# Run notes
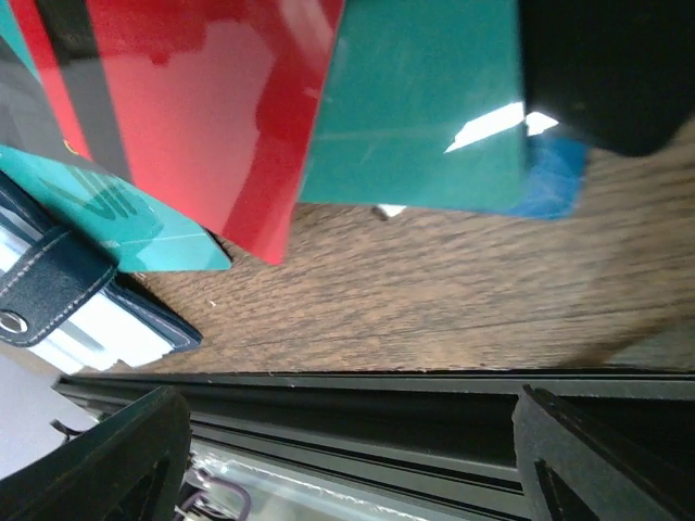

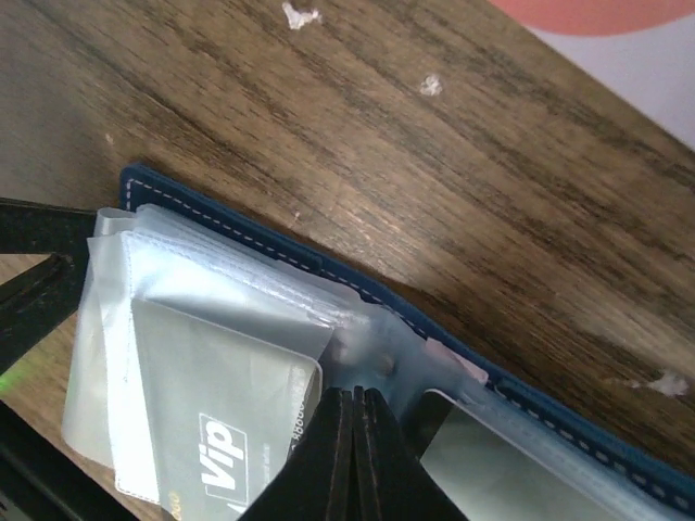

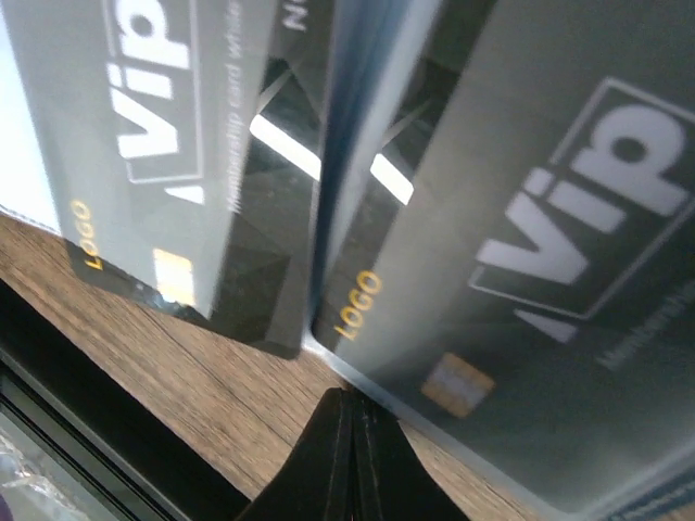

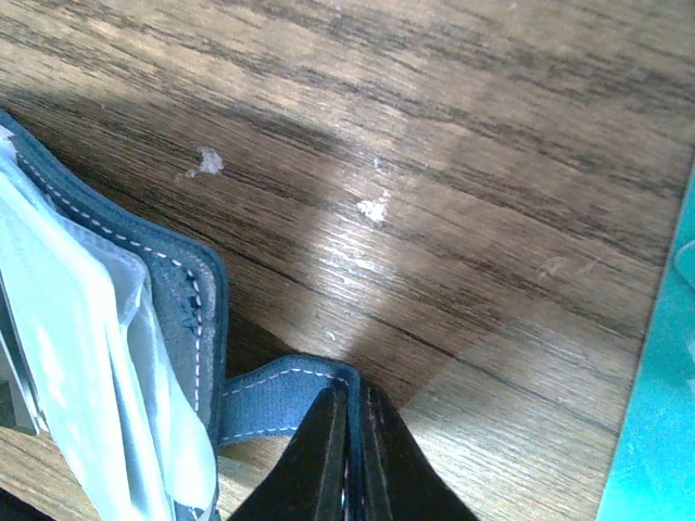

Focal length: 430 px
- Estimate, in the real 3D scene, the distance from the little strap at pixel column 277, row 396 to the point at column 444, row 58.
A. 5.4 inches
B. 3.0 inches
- B
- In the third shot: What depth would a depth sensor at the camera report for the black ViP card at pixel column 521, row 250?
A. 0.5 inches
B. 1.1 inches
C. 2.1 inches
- C
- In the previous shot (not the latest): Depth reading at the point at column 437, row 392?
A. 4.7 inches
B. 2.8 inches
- B
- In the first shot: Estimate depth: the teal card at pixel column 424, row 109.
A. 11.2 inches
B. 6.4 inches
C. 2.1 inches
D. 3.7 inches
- C
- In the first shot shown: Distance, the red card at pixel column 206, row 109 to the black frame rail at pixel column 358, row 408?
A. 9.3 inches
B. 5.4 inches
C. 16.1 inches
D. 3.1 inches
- B
